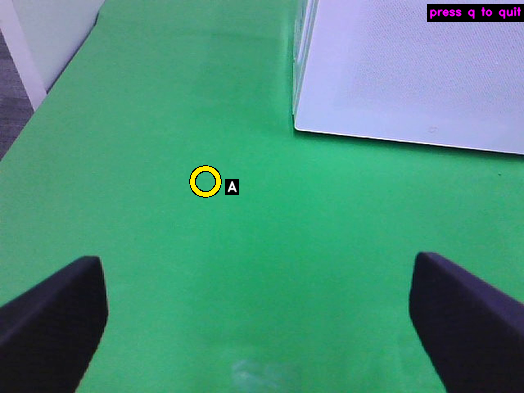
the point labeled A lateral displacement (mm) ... left: 62
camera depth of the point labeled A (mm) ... 494
